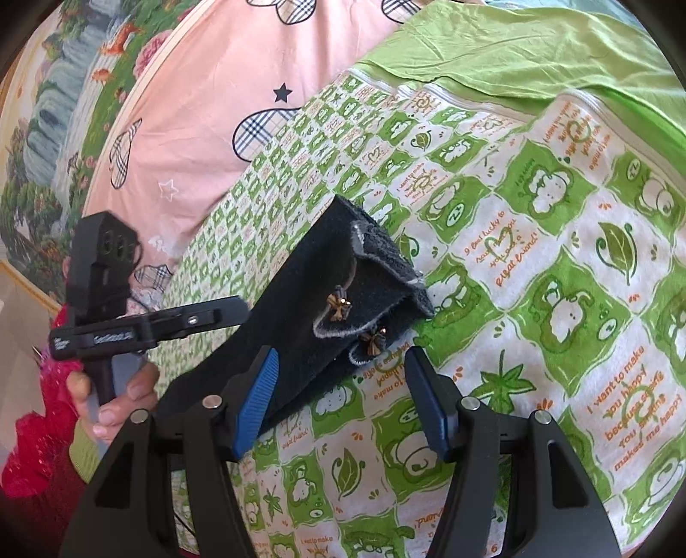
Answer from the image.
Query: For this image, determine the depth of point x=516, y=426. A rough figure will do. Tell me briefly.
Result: 6 cm.
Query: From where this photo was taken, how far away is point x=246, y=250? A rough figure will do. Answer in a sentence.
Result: That's 44 cm.
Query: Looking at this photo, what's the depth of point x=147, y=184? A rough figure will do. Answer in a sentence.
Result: Its depth is about 49 cm.
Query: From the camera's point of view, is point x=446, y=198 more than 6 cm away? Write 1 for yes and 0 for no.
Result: 1
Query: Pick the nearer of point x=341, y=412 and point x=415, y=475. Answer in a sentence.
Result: I'd say point x=415, y=475.
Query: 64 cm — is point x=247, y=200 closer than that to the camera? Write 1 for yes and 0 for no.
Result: 1
